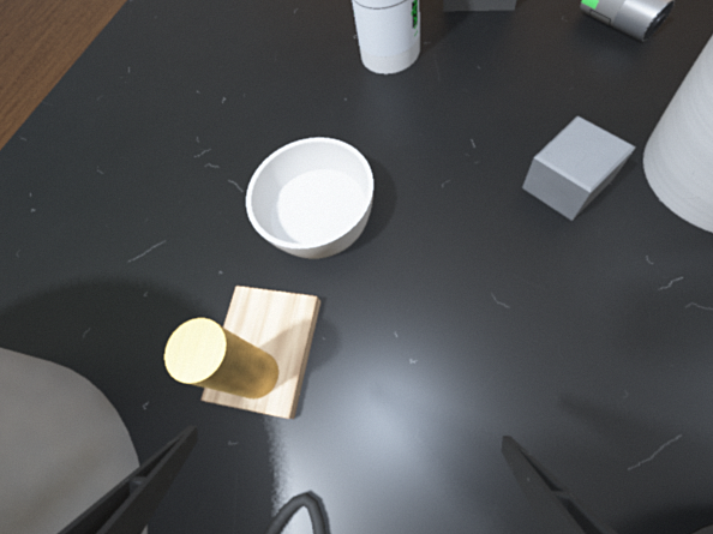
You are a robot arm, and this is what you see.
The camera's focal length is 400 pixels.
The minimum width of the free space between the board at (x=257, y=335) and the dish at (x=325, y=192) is 0.9 in.
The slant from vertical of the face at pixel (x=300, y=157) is 11 degrees.
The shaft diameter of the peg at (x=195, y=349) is 1.0 in.
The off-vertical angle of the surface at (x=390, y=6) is 0 degrees.
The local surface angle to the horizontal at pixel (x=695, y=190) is 86 degrees.
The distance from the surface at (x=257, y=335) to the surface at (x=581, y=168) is 7.9 in.
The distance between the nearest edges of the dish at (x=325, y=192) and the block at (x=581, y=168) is 3.6 in.
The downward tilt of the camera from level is 65 degrees.
